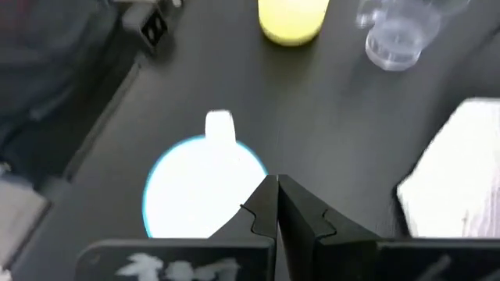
> Find the left/right offset of the white mug located at (198, 194) relative to the tips of the gripper. (Unit: cm)
4.6 left
> Please estimate how far the white mug located at (198, 194) lies ahead of the gripper tips along its pointing axis. (Unit: cm) Leave out the unit.
4.9
> In the wrist camera image, does the gripper need to move up or down to point straight at the white mug located at (198, 194)?
down
